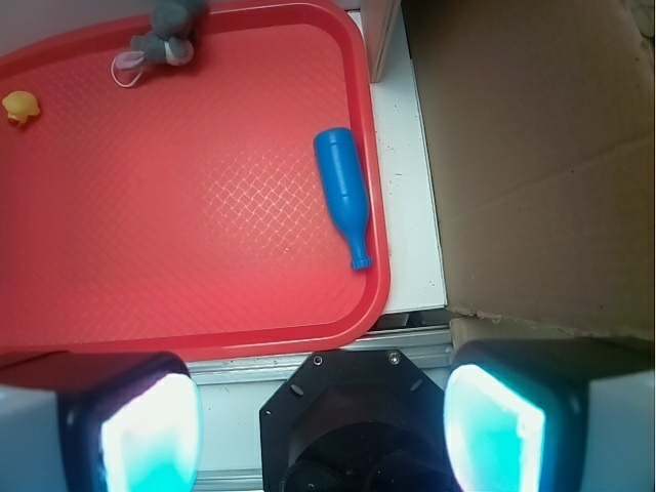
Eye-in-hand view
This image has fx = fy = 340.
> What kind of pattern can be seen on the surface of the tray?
The tray has a textured crisscross pattern of small diamond shapes.
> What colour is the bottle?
The bottle is blue.
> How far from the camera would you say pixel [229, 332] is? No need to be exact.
About 28 centimetres.
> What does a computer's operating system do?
It manages the computer's hardware and lets other programs run.
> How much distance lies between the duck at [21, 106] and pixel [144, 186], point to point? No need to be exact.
About 15 centimetres.
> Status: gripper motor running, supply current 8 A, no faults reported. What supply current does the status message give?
8 A
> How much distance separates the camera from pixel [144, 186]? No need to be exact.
About 29 centimetres.
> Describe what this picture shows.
A robot gripper's camera looks down at a tray holding a toy bottle, a small yellow toy and a grey plush toy, with cardboard off to the right.
